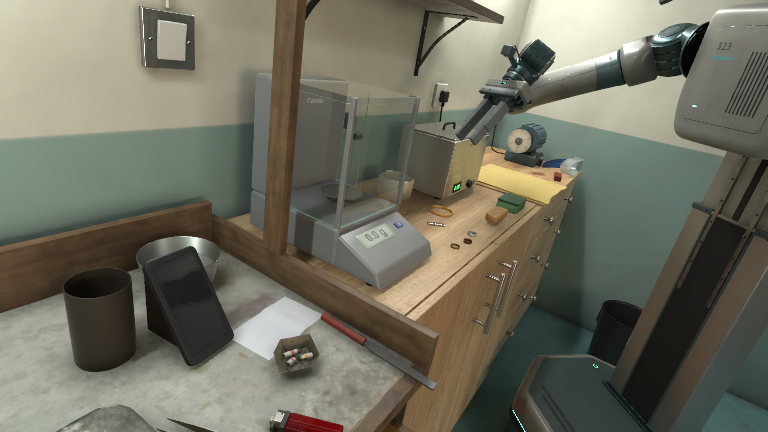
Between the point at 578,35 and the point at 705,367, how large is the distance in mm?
1453

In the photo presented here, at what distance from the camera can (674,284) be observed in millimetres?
1181

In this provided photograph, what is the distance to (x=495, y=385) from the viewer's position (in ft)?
5.499

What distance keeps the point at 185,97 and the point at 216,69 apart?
7.8 centimetres

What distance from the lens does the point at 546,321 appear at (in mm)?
2173

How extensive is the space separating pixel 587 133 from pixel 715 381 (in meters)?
1.183

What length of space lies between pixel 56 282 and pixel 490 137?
192.4 cm

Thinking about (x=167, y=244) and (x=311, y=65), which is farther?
(x=311, y=65)

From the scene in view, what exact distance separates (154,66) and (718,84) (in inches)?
44.53

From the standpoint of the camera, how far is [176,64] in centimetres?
66.6

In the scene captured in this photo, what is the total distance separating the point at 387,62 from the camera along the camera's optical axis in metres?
1.160

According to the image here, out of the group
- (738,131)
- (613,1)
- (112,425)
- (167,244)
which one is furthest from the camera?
(613,1)

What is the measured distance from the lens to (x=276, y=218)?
26.52 inches

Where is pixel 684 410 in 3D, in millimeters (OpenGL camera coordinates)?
(831, -538, -1136)

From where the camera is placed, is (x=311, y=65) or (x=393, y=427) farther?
(x=311, y=65)

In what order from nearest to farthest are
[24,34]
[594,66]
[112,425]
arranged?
[112,425], [24,34], [594,66]

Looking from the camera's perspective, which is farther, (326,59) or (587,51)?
(587,51)

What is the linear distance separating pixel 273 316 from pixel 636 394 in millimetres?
1223

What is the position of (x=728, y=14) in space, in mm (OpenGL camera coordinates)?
(759, 444, -905)

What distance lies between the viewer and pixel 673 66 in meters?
1.063

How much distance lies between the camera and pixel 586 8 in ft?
5.996

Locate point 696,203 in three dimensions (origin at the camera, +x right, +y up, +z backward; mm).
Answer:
(864, 35, -1134)

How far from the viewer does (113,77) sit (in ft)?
1.985
